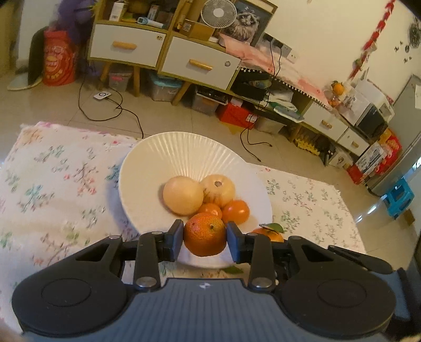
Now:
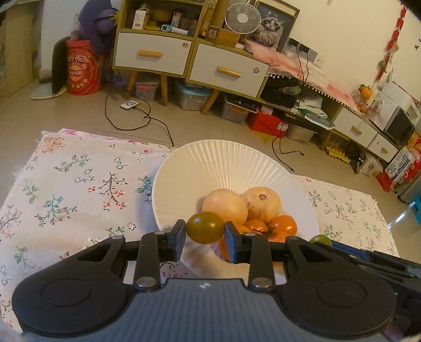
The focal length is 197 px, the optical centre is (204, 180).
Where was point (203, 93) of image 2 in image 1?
[175, 85]
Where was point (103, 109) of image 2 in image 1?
[76, 100]
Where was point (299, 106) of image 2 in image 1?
[268, 99]
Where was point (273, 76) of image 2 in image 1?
[244, 70]
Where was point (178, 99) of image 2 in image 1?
[150, 90]
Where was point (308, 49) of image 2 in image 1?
[282, 45]
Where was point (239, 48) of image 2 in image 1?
[212, 41]
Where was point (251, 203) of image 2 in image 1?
[207, 189]
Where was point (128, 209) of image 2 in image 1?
[99, 194]
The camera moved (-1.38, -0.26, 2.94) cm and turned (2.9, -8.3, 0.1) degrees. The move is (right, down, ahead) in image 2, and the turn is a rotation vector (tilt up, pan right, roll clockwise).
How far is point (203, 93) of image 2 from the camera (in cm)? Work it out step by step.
In image 1: (175, 85)
Lens distortion: too large to triangulate
Depth ~ 96.6 cm
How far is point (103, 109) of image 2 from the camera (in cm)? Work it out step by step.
In image 1: (76, 100)
Lens distortion: too large to triangulate
Depth ~ 85.4 cm
